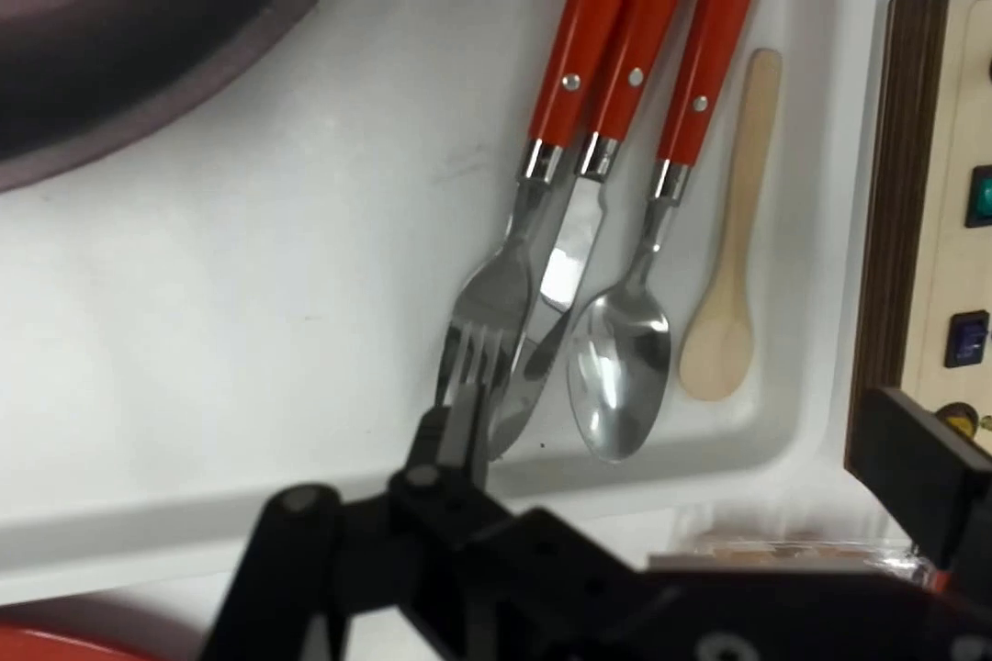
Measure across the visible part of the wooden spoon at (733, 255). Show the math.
Actual size ~ 12.5 cm
Edge pixels: (707, 400), (772, 50)
Size in pixels = sqrt((772 - 707)**2 + (400 - 50)**2) = 356 px
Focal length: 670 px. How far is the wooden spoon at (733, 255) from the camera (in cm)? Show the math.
Depth = focal length * actual size / size in pixels = 670 * 12.5 / 356 = 23.5 cm
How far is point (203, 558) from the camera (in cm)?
22.9
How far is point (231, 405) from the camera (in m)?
0.236
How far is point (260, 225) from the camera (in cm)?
21.7
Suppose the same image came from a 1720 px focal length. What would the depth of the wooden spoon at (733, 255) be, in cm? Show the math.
Depth = focal length * actual size / size in pixels = 1720 * 12.5 / 356 = 60.4 cm
